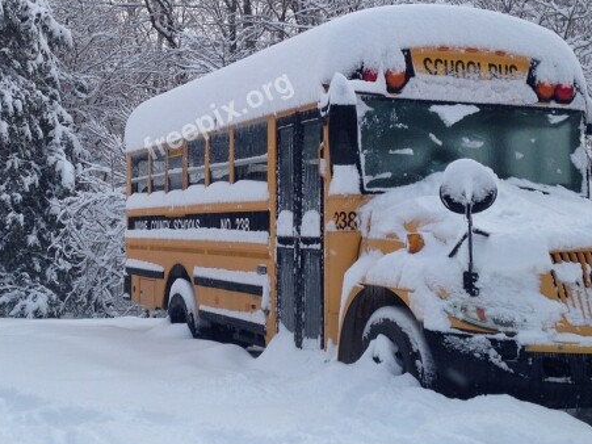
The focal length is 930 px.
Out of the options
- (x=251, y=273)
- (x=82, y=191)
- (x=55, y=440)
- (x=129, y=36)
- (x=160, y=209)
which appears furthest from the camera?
(x=129, y=36)

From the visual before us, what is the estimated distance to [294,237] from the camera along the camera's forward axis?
7082mm

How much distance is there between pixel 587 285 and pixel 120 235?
478 inches

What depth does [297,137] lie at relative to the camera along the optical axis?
7.05 metres

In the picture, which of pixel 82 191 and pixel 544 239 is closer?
pixel 544 239

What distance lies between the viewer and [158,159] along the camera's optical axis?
1035cm

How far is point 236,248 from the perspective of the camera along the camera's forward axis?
805 centimetres

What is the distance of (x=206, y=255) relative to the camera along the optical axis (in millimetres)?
8785

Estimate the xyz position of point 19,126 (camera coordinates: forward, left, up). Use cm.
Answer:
(1584, 479, 164)

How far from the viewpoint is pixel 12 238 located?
52.2ft

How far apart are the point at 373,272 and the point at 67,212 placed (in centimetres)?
1110

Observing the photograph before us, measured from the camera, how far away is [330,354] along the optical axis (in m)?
6.51

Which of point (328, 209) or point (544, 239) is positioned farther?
point (328, 209)

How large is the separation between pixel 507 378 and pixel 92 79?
17.0 m

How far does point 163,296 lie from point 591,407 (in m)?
5.45

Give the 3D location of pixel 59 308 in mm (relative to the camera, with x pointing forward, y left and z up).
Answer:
(16461, 4179, -1521)

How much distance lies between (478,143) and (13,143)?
11202mm

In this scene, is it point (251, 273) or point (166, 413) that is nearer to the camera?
point (166, 413)

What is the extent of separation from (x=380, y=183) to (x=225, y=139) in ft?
8.01

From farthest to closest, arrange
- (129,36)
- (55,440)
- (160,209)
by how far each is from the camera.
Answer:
1. (129,36)
2. (160,209)
3. (55,440)

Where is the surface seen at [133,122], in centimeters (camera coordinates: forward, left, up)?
(1133, 200, 121)

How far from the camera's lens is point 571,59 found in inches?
272

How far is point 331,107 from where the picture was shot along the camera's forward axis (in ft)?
19.9
